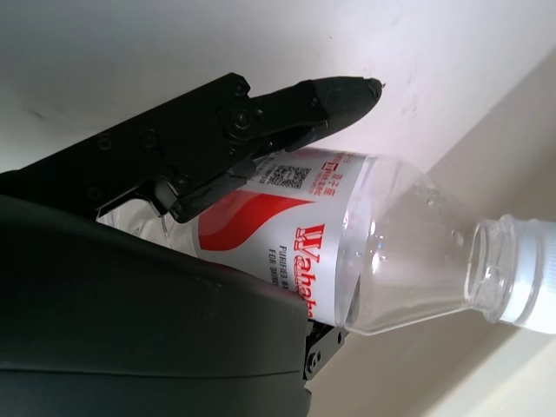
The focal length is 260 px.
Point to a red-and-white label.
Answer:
(287, 226)

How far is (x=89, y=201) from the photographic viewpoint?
0.061 m
